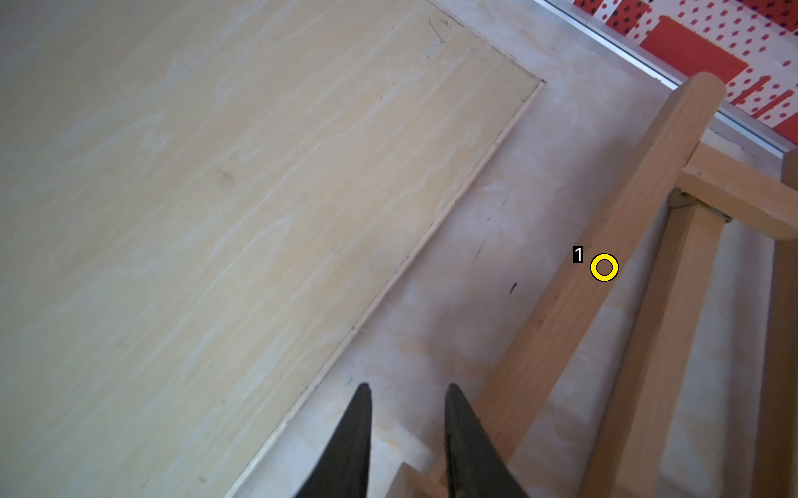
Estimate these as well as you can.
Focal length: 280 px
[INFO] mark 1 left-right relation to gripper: right
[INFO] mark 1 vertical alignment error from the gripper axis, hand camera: up 0.021 meters
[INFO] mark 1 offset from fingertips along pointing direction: 0.050 meters
